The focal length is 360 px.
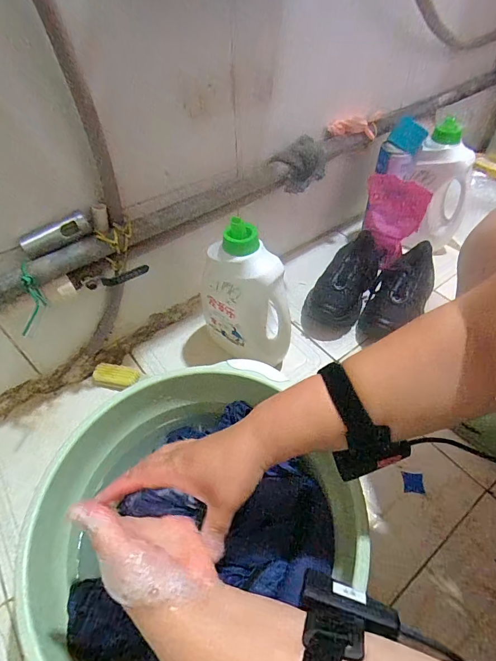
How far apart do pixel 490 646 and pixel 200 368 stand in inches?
18.71

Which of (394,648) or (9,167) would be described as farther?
(9,167)

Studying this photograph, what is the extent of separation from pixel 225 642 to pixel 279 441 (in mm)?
139

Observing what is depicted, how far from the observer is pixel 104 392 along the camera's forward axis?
668 millimetres

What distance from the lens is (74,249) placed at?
49.2 centimetres

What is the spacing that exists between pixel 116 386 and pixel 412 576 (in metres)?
0.538

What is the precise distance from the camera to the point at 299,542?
409 mm

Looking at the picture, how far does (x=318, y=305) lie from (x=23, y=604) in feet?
1.992

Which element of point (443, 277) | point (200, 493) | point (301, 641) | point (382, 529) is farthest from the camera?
point (443, 277)

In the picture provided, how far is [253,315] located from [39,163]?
0.357 meters

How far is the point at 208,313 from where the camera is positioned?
66.2 cm

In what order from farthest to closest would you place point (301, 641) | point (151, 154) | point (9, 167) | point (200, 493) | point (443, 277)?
point (443, 277) > point (151, 154) > point (9, 167) > point (200, 493) > point (301, 641)

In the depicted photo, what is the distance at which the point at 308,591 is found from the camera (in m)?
0.267

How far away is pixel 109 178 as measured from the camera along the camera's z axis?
0.488 m

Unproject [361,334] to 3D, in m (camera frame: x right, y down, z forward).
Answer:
(0.219, 0.008, 0.696)

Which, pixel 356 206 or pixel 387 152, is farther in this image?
pixel 356 206

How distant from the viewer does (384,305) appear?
687 millimetres

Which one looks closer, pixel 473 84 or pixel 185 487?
pixel 185 487

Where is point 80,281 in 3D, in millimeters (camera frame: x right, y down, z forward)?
(-245, -72, 527)

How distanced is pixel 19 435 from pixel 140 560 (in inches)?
19.18

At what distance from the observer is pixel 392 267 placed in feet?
2.371

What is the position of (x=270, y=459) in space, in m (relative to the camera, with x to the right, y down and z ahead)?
(0.019, 0.113, 0.315)

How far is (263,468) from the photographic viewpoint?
0.315 meters
